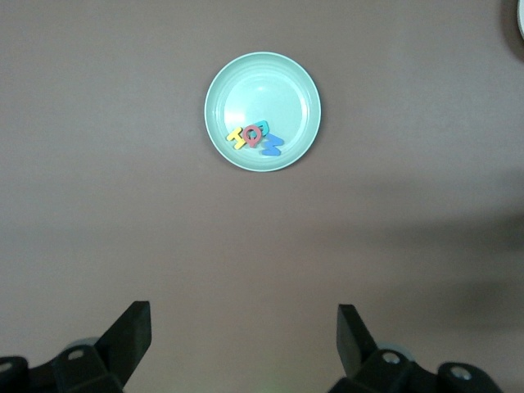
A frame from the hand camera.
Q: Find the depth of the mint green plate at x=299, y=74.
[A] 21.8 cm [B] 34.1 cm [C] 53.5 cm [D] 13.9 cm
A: C
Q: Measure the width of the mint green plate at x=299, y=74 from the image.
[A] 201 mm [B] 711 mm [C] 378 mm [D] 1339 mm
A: A
